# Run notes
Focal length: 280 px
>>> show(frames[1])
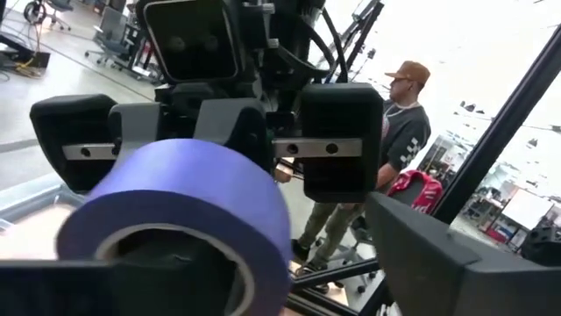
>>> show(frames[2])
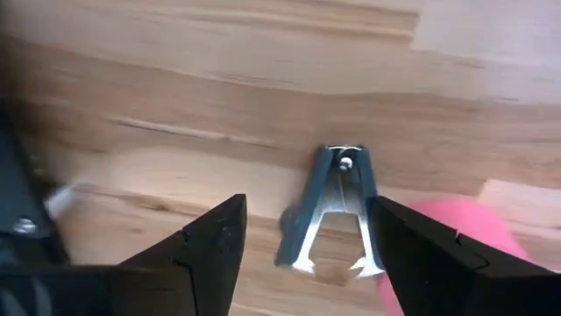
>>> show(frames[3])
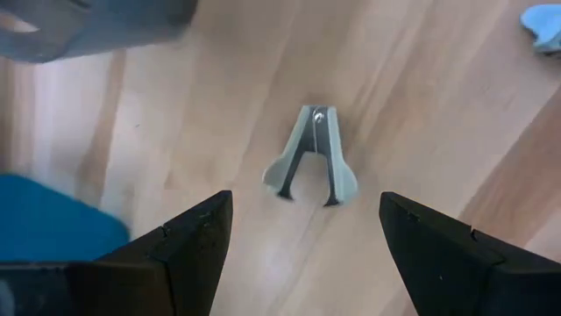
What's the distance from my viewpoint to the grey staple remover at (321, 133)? Approx. 156 mm.
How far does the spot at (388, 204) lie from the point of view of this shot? Approx. 102 mm.
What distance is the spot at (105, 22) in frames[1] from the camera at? Approx. 5163 mm.
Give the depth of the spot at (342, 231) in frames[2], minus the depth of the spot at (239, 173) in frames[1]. 67 mm.
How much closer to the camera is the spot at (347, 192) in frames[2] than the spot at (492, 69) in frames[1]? 3701 mm.
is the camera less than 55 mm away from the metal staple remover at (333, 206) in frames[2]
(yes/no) No.
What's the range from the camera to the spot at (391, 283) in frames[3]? Approx. 194 mm.
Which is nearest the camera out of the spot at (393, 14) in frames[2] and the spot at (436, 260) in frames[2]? The spot at (436, 260) in frames[2].
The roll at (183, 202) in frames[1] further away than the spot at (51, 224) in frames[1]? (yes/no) No.
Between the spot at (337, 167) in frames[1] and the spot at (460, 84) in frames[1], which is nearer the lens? The spot at (337, 167) in frames[1].
